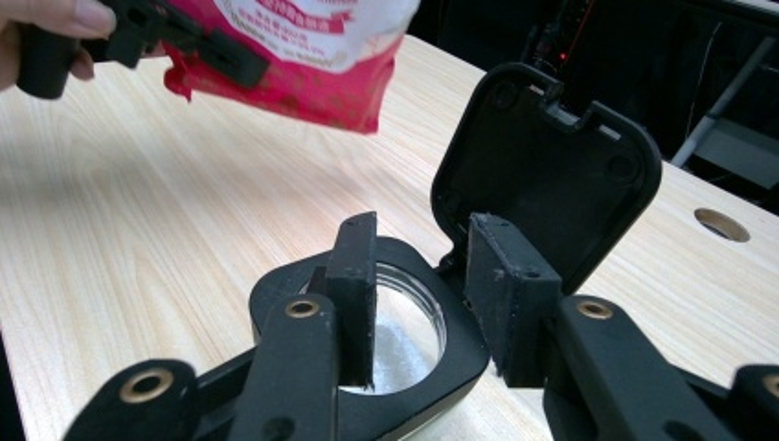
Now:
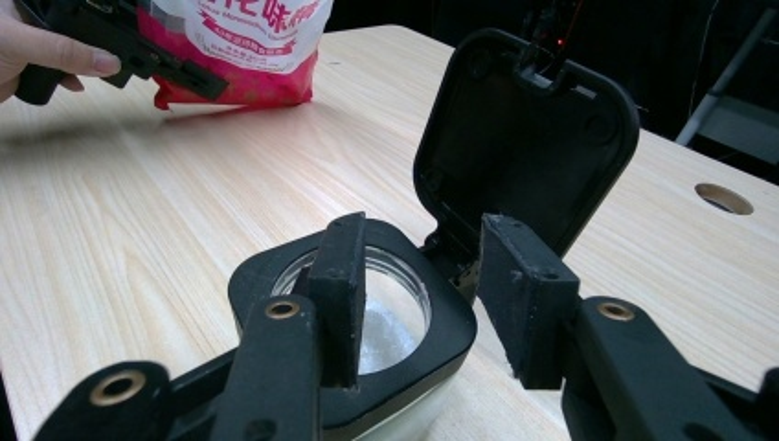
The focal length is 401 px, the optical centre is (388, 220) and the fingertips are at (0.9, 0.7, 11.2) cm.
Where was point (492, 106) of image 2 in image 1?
[515, 137]
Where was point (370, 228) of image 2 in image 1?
[386, 246]
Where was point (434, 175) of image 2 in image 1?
[452, 197]
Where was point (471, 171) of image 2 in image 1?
[490, 197]
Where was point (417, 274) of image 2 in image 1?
[432, 295]
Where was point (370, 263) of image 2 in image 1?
[385, 281]
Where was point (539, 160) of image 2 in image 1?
[560, 193]
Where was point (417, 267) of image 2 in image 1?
[432, 287]
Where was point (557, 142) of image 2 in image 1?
[579, 178]
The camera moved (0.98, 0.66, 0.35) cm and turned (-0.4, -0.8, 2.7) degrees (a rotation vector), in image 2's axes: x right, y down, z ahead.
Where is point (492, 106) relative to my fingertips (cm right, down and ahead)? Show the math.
Same point in image 1: (515, 137)
Lens distortion: small
Corrected for the turn = (515, 137) rotated by (0.4, 0.8, -2.7) degrees = (517, 128)
Parallax in x = 517 - 492 = 25 px
Pixels from centre = 517 - 388 = 129 px
Depth = (focal length * move right - pixels from centre * move ahead) / parallax = (401 * 0.98 - 129 * 0.35) / 25 = (392.98 - 45.15) / 25 = 347.83 / 25 = 13.9 cm
Right of the camera = (x - centre x) * depth / focal length = (492 - 388) * 13.9 / 401 = 3.6 cm
Down from the camera = (y - centre y) * depth / focal length = (106 - 220) * 13.9 / 401 = -4.0 cm
From the fingertips = (right, down, depth) - fingertips = (3.6, -4.0, 13.9) - (0.9, 0.7, 11.2) = (2.7, -4.7, 2.7) cm
Would closing now pinch that exact spot? no
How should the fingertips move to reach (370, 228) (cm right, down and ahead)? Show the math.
Same point in image 1: (386, 246)
Lens distortion: small
Corrected for the turn = (386, 246) rotated by (0.4, 0.8, -2.7) degrees = (393, 243)
Parallax in x = 393 - 370 = 23 px
Pixels from centre = 393 - 388 = 5 px
Depth = (focal length * move right - pixels from centre * move ahead) / parallax = (401 * 0.98 - 5 * 0.35) / 23 = (392.98 - 1.75) / 23 = 391.23 / 23 = 17.0 cm
Right of the camera = (x - centre x) * depth / focal length = (370 - 388) * 17.0 / 401 = -0.8 cm
Down from the camera = (y - centre y) * depth / focal length = (228 - 220) * 17.0 / 401 = 0.3 cm
From the fingertips = (right, down, depth) - fingertips = (-0.8, 0.3, 17.0) - (0.9, 0.7, 11.2) = (-1.7, -0.4, 5.8) cm
Would closing now pinch that exact spot? no
